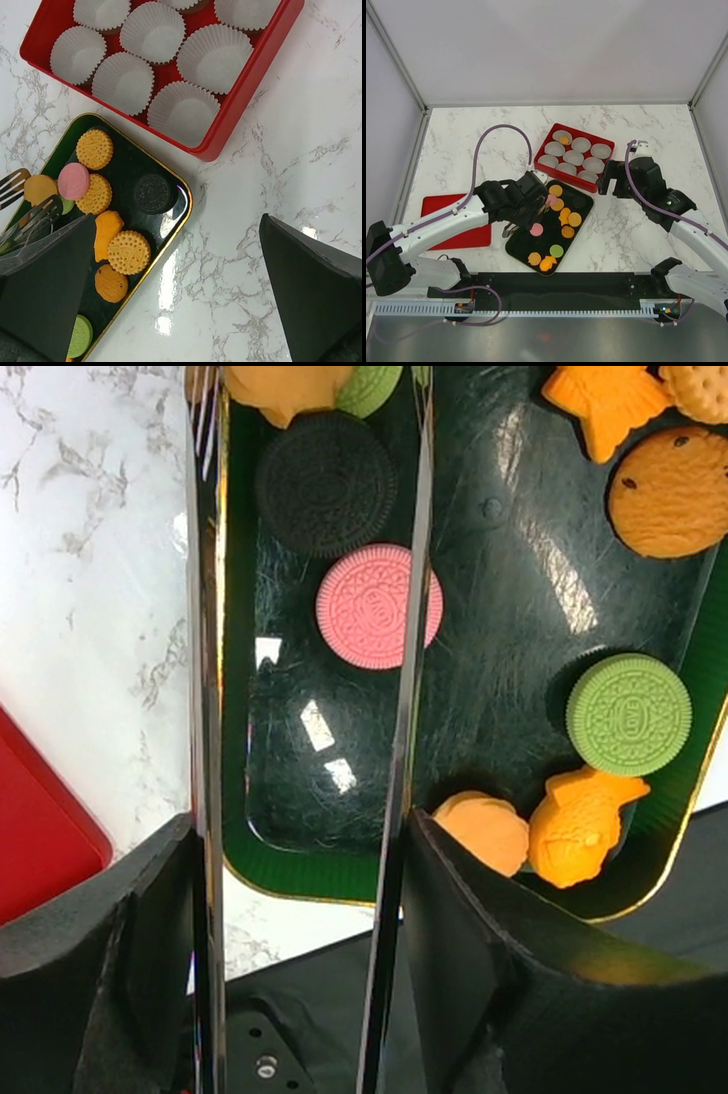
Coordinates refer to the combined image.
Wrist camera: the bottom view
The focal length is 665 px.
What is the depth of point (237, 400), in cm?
19.2
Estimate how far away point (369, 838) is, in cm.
28.4
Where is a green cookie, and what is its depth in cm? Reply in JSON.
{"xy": [379, 367], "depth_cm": 20.3}
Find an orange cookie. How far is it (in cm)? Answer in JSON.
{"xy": [287, 370], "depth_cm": 19.0}
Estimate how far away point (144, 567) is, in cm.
24.5
